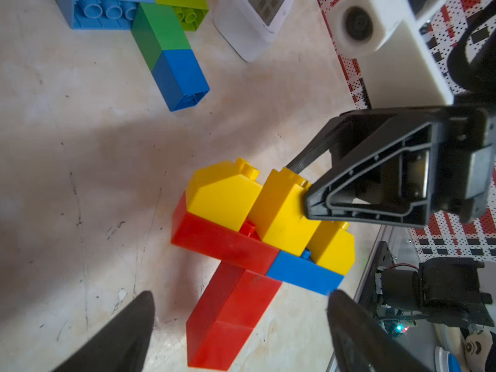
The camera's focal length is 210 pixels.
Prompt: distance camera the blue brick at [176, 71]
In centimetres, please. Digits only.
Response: 18.2

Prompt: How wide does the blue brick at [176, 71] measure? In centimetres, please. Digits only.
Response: 4.2

